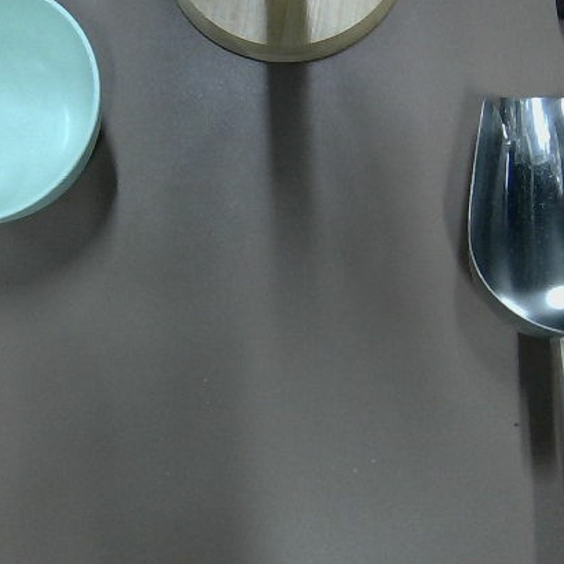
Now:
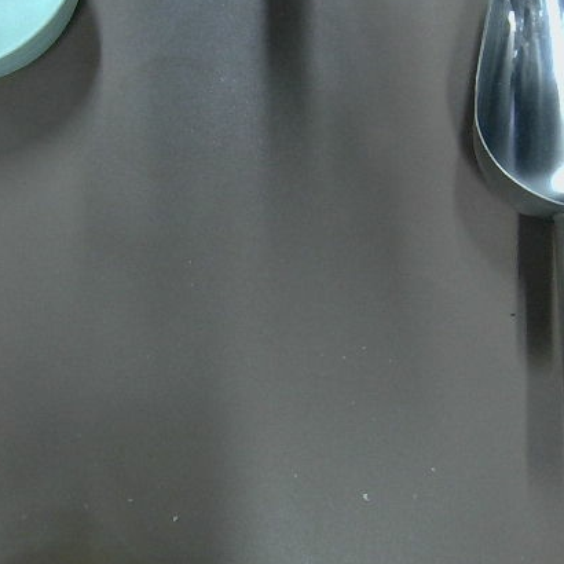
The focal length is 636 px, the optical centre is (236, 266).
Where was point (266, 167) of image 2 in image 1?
[274, 286]
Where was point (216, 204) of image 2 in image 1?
[228, 323]
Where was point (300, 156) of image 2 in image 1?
[306, 275]
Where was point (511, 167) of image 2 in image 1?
[505, 289]
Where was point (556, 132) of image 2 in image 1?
[548, 253]
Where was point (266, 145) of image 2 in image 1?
[273, 265]
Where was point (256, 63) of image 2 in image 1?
[262, 189]
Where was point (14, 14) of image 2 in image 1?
[36, 151]
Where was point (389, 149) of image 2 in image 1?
[391, 266]
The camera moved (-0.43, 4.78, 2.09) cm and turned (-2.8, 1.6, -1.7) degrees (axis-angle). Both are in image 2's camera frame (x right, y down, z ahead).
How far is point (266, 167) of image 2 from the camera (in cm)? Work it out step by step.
Match in image 1: (274, 286)
Lens distortion: small
Corrected for the turn = (274, 286) rotated by (2.8, -1.6, 1.7) degrees = (256, 256)
Shift in y = 256 - 167 = 89 px
Pixels from centre = 256 - 266 = -10 px
Depth = (focal length * move down - pixels from centre * move ahead) / shift = (636 * 4.78 - (-10) * 2.09) / 89 = (3040.08 - (-20.9)) / 89 = 3060.98 / 89 = 34.4 cm
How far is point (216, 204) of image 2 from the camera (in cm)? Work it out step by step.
Match in image 1: (228, 323)
Lens distortion: small
Corrected for the turn = (228, 323) rotated by (2.8, -1.6, 1.7) degrees = (209, 291)
Shift in y = 291 - 204 = 87 px
Pixels from centre = 291 - 266 = 25 px
Depth = (focal length * move down - pixels from centre * move ahead) / shift = (636 * 4.78 - 25 * 2.09) / 87 = (3040.08 - 52.25) / 87 = 2987.83 / 87 = 34.3 cm
